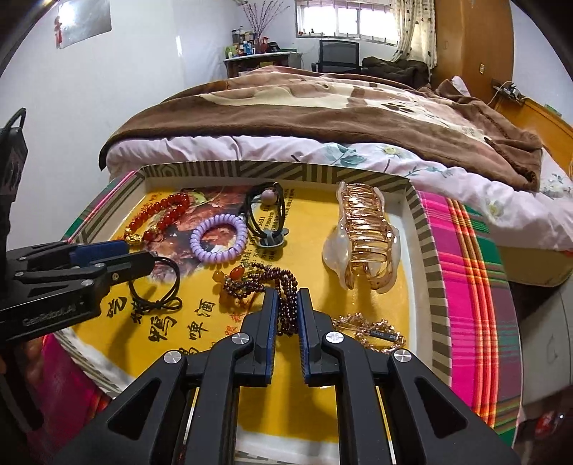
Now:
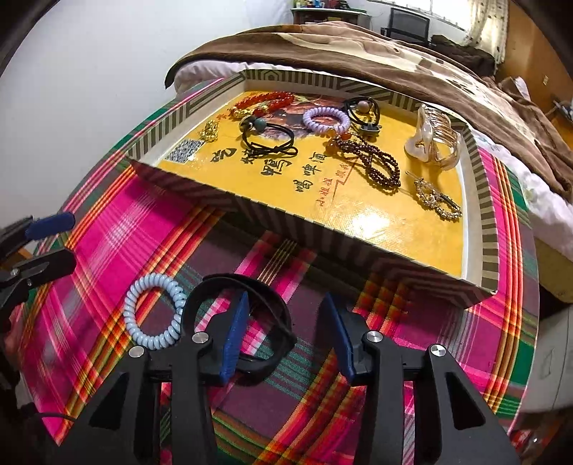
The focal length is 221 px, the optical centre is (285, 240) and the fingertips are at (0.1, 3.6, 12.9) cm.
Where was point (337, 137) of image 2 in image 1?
[225, 275]
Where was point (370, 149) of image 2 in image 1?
[272, 276]
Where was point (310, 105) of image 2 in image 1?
[207, 209]
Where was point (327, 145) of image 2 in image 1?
[218, 281]
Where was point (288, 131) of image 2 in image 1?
[174, 266]
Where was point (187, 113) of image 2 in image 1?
[85, 243]
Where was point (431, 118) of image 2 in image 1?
[350, 213]
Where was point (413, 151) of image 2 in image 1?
[333, 263]
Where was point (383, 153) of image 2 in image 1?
[289, 279]
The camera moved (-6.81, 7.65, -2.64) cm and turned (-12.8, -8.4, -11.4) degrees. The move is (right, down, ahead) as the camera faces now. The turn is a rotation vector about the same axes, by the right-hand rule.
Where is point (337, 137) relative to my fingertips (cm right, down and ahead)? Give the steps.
Match in image 1: (225, 275)
Lens distortion: too large to triangulate
Depth ≈ 17.6 cm
Right of the camera ≈ 4.6 cm
Down from the camera ≈ -9.0 cm
Offset = (right, down, depth) - fingertips = (4.6, -9.0, 17.6) - (0.1, 3.6, 12.9) = (4.5, -12.6, 4.7) cm
Between the fingers? no
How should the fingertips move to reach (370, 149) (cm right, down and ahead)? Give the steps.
Match in image 1: (272, 276)
Lens distortion: too large to triangulate
Depth ≈ 17.7 cm
Right of the camera ≈ 7.7 cm
Down from the camera ≈ -8.2 cm
Offset = (right, down, depth) - fingertips = (7.7, -8.2, 17.7) - (0.1, 3.6, 12.9) = (7.6, -11.8, 4.8) cm
Between the fingers? no
